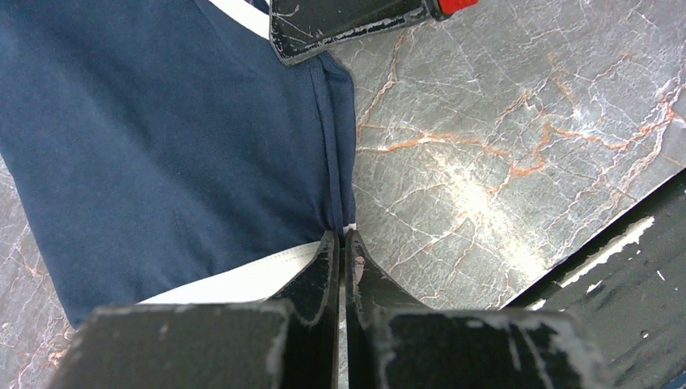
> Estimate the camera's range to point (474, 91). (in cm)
14.8 cm
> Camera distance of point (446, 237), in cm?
15.1 cm
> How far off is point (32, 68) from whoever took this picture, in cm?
15.4 cm
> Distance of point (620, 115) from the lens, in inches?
5.7 in
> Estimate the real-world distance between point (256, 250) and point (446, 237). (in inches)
3.3 in
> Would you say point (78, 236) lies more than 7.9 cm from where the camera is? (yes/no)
Yes
